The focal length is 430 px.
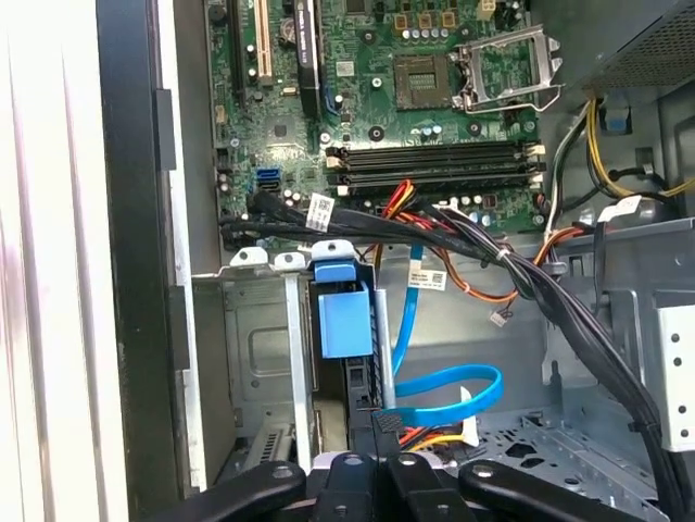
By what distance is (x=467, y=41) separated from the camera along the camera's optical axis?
1.072 feet

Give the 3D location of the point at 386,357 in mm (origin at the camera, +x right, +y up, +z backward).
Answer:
(18, -40, -188)

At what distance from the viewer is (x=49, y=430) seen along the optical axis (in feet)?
1.056

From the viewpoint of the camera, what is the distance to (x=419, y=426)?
0.557 ft

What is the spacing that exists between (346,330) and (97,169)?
26.4 cm

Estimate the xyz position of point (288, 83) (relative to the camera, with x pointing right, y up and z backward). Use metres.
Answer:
(-0.042, 0.136, -0.319)

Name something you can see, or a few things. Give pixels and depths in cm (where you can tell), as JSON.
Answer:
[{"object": "disk", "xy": [345, 315], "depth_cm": 17.7}, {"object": "red-yellow wires", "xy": [429, 438]}, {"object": "blue cable", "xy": [462, 410]}]

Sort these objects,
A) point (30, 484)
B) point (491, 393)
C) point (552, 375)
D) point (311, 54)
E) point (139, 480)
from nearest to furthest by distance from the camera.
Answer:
point (139, 480), point (491, 393), point (311, 54), point (552, 375), point (30, 484)

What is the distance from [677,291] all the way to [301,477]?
8.13 inches

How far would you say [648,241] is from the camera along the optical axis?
0.224 meters

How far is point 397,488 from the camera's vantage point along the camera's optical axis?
10.1cm

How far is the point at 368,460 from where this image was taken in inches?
4.58

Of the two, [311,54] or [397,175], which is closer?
[311,54]

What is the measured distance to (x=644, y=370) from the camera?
0.235 metres

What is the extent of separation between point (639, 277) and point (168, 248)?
0.786ft

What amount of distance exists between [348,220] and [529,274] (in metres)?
0.113

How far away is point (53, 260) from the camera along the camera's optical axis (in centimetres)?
32.5

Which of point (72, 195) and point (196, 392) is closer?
point (196, 392)
